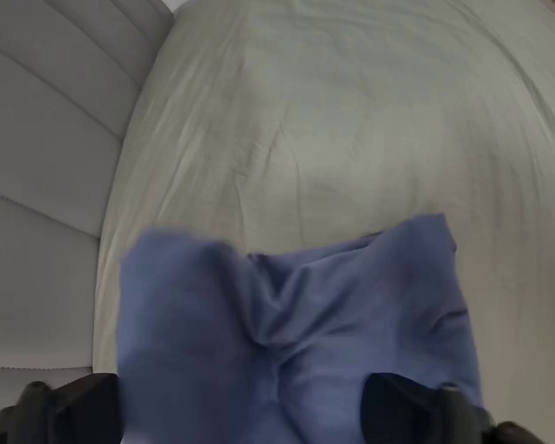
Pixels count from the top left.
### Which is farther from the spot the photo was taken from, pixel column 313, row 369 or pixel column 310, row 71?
pixel column 310, row 71

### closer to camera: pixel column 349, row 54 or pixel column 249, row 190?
pixel column 249, row 190

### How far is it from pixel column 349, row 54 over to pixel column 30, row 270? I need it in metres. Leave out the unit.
0.405

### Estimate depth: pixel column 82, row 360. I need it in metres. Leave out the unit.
0.188

